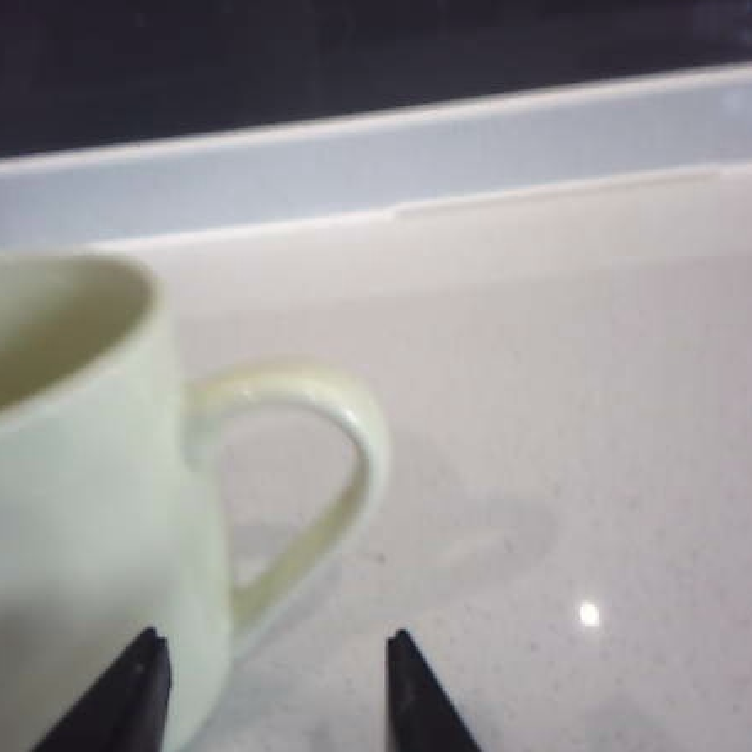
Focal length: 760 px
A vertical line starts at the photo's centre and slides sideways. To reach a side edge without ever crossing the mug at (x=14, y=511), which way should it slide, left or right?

right

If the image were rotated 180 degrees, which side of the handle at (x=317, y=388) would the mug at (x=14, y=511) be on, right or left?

right

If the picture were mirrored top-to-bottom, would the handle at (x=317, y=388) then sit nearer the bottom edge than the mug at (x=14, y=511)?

yes

